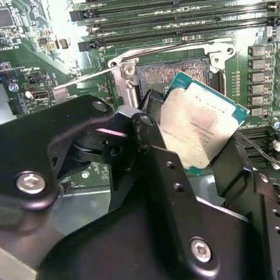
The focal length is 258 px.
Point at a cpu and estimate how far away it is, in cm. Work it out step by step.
Position in the image: (195, 129)
Edge pixels: (161, 106), (225, 144)
Apparent size = √((225 − 161)² + (144 − 106)²) = 74 px
True size ≈ 4.3 cm
Depth = focal length × true size / apparent size = 258 × 4.3 / 74 = 15.0 cm
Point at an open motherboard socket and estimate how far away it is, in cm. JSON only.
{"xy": [165, 72], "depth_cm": 21.1}
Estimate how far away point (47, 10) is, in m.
0.190
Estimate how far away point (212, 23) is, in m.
0.196
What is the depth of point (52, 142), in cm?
7.9
